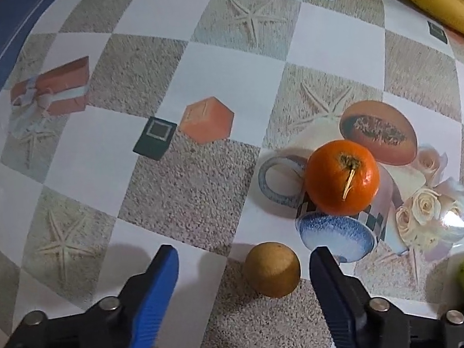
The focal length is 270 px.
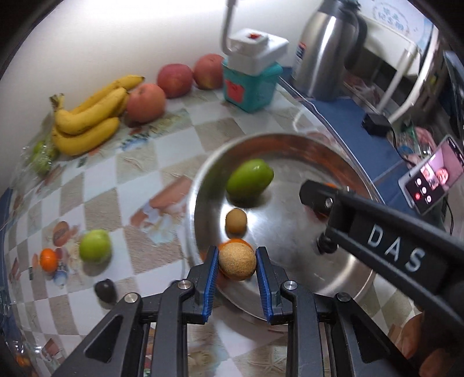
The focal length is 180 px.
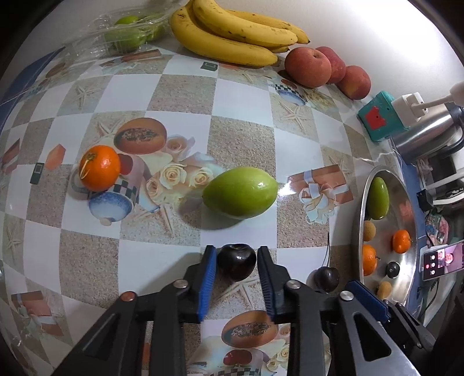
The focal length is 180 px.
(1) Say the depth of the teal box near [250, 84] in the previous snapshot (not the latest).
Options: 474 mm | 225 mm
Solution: 225 mm
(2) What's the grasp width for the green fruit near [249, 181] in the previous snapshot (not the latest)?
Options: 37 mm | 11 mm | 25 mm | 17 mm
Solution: 37 mm
